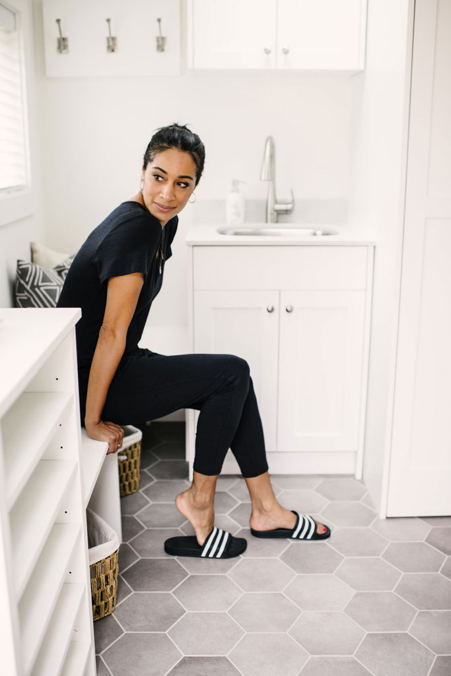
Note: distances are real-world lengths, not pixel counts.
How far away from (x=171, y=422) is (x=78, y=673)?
1835 millimetres

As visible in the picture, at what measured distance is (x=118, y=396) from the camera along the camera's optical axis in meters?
1.97

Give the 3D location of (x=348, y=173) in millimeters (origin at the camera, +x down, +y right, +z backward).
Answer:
(-755, 563, -2943)

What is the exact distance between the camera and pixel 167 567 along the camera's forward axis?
210cm

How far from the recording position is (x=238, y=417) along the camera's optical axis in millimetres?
2104

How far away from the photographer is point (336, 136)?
2.91 meters

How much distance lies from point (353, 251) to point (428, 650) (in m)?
1.38

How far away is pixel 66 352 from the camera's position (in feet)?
4.48

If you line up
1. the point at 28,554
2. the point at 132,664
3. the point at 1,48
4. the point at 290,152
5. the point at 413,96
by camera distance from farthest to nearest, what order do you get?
1. the point at 290,152
2. the point at 1,48
3. the point at 413,96
4. the point at 132,664
5. the point at 28,554

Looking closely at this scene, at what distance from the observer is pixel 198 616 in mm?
1860

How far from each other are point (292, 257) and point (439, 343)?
0.63m

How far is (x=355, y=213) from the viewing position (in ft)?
9.23

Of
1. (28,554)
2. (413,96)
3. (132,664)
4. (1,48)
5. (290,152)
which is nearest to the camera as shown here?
(28,554)

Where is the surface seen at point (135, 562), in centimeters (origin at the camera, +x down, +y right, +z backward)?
(74, -30, -211)

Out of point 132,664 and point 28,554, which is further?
point 132,664

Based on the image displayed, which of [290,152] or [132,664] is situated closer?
[132,664]

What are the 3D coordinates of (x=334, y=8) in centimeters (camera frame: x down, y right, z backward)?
(-131, 43, -256)

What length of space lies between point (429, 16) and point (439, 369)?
3.80ft

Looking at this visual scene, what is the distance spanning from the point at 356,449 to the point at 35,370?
1.86m

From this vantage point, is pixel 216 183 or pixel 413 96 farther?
pixel 216 183

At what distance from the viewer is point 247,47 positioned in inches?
102

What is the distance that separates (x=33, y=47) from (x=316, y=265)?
1.54 meters

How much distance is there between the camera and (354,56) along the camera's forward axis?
8.54 feet
